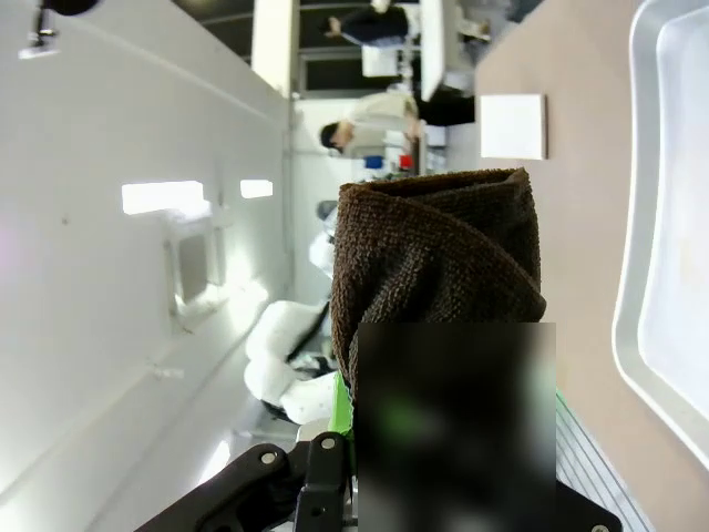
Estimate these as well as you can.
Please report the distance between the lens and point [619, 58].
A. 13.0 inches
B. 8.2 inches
A
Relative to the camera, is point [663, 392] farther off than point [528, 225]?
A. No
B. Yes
B
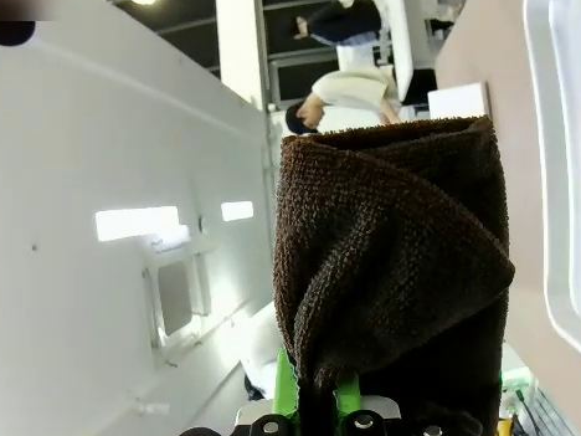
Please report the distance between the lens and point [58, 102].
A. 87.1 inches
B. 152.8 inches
A
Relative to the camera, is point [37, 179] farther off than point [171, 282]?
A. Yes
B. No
B
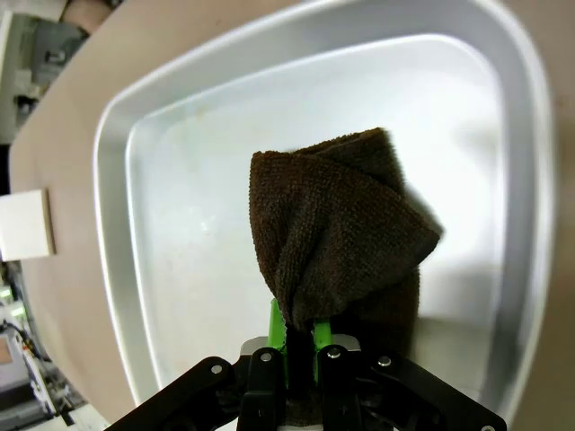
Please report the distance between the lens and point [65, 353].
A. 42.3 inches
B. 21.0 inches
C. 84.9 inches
B
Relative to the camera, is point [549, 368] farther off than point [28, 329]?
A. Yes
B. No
B
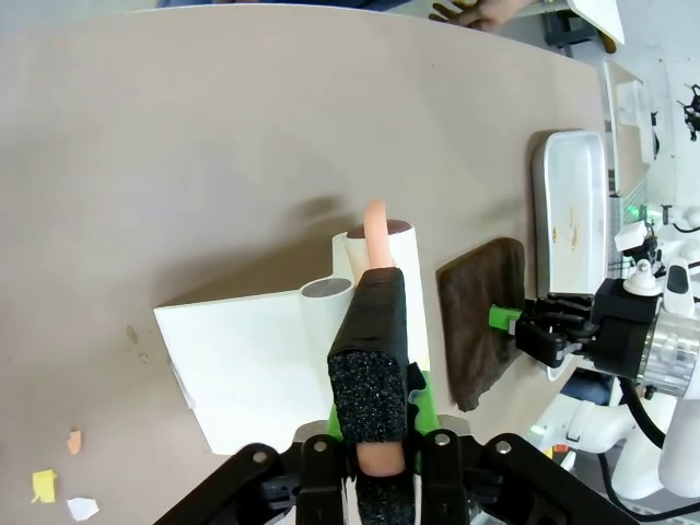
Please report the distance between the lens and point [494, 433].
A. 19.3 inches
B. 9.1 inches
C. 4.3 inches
A
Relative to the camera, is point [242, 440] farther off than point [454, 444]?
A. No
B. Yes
B
